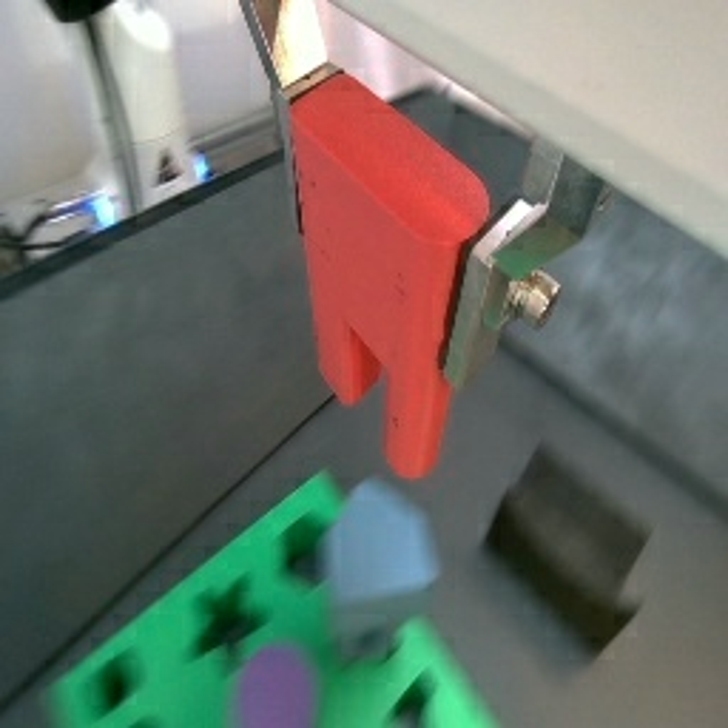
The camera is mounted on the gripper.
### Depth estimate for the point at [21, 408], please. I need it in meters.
0.353 m

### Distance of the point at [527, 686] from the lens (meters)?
0.378 m

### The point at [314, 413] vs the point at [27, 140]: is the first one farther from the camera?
no

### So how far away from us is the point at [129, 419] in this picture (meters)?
0.400 m

